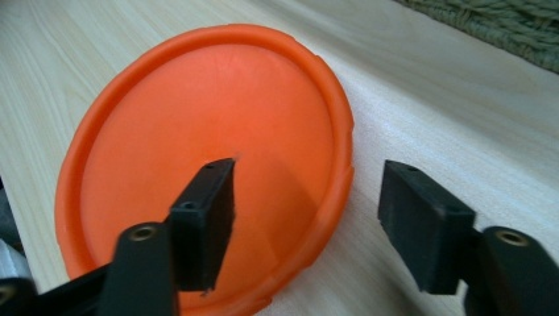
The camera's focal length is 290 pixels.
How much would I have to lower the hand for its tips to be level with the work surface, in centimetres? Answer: 2.2 cm.
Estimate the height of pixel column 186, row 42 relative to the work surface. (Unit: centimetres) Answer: 2.2 cm.
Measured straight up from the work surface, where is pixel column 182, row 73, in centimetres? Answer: 1.5 cm.
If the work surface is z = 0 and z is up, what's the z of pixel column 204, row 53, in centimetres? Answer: 1.7 cm.
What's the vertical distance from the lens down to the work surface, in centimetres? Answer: 12.7 cm.
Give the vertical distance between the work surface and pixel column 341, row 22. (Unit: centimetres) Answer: 0.0 cm.
